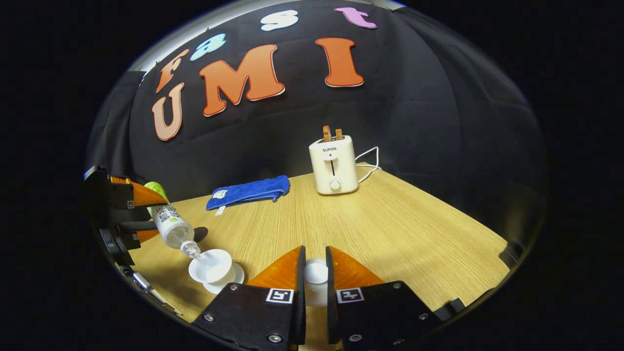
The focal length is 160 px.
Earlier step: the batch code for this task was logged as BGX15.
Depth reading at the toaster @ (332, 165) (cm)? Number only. 40.8
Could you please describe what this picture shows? A wide-angle view shows robot grippers over a wooden table with several household items on it, in front of a dark backdrop decorated with colourful letters.
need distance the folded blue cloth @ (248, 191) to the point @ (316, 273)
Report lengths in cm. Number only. 51.2
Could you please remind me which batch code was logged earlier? The batch code logged earlier was BGX15.
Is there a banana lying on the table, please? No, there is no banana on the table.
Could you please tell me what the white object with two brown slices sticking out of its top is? It is a toaster.
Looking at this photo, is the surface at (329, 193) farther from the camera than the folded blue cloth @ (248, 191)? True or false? False
